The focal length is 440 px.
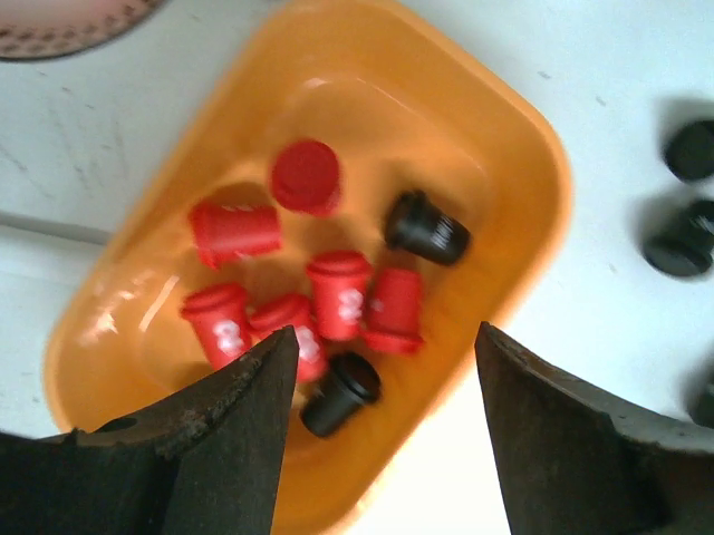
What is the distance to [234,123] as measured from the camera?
0.685ft

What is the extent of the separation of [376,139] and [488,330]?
0.487 ft

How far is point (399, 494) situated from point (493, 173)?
0.669 feet

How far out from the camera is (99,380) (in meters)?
0.217

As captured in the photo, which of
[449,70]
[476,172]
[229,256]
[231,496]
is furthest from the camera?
[476,172]

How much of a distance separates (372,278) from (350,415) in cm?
7.7

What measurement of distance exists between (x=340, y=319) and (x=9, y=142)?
208 mm

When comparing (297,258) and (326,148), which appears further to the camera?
(297,258)

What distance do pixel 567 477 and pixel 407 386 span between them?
153 mm

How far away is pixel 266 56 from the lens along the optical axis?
190 millimetres

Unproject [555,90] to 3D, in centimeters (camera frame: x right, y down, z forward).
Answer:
(11.4, -10.4, 25.1)

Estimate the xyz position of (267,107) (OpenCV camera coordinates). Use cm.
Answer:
(-4.7, -8.4, 22.6)

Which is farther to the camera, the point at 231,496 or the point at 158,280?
the point at 158,280

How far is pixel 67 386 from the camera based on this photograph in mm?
197

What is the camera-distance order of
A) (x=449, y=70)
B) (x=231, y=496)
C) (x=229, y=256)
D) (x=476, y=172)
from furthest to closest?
(x=476, y=172) > (x=229, y=256) > (x=449, y=70) > (x=231, y=496)

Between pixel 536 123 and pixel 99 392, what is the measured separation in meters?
0.243

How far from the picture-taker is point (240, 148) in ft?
0.762

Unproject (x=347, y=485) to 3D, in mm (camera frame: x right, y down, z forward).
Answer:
(-5, 108, 216)

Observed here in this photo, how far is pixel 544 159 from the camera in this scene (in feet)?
0.645

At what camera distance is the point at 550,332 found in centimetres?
26.7

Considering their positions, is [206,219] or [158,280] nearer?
[206,219]

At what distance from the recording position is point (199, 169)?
20.8cm

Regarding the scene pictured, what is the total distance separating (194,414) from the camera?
78 mm
